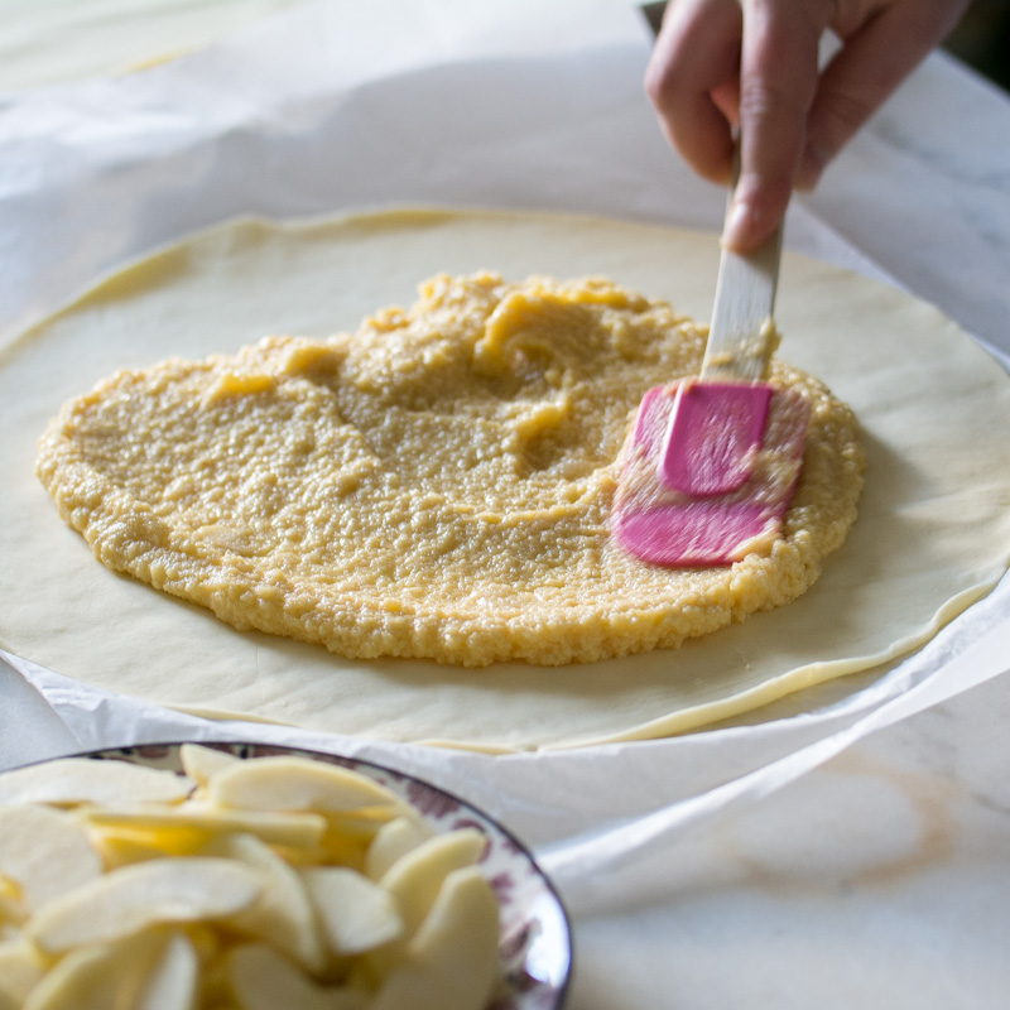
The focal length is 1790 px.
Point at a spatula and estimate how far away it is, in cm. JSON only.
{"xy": [717, 436], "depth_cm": 54.8}
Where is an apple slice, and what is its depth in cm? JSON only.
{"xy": [206, 825], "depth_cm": 39.2}
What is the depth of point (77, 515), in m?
0.545
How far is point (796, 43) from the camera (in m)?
0.596
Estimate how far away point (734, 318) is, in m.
0.573
